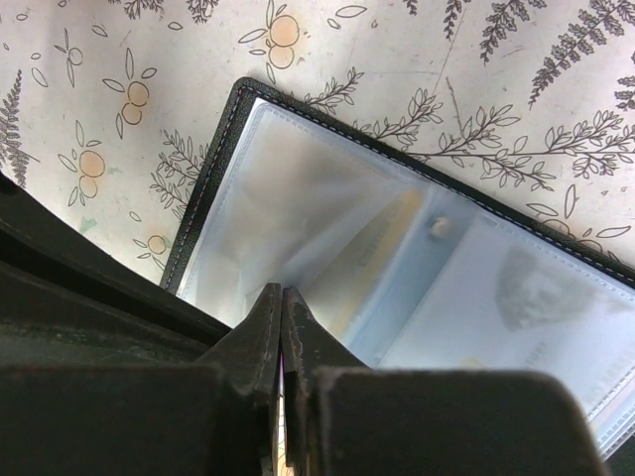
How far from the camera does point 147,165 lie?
0.163m

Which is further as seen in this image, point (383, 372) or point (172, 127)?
point (172, 127)

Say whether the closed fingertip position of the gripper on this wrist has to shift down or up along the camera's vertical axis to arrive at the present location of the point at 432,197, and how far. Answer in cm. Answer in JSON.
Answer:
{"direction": "up", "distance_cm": 3.3}

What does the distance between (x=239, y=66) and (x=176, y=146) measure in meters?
0.038

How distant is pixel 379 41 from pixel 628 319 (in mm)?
111

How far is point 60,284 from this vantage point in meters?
0.098

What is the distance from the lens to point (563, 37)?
4.81 inches

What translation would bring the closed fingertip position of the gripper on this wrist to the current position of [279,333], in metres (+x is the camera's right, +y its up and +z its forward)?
(0.003, -0.002, -0.050)

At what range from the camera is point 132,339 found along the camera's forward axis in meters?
0.093

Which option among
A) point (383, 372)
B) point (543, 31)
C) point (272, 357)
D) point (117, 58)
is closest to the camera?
point (383, 372)

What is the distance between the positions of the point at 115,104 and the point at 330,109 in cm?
8.5

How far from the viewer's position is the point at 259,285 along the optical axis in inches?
6.13

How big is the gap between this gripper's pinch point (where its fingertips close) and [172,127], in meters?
0.075

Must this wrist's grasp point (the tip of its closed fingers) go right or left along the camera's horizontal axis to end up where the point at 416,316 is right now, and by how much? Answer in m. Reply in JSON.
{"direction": "right", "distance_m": 0.044}

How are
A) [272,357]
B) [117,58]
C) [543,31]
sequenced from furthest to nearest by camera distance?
[117,58], [543,31], [272,357]

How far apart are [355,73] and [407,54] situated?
0.016m

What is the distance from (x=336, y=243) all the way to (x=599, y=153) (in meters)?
0.080

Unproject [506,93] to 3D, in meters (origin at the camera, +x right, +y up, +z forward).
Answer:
(0.054, 0.042, 0.128)

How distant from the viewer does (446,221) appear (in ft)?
0.449

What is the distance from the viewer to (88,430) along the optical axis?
1.16 inches

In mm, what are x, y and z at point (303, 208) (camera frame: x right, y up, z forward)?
(-5, 10, 148)

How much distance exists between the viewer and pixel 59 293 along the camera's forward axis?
0.291ft

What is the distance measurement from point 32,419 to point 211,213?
134 millimetres

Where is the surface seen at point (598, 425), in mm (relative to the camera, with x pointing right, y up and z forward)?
(88, -59, 140)

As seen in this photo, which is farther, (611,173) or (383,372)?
(611,173)

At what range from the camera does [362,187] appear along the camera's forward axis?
0.142m
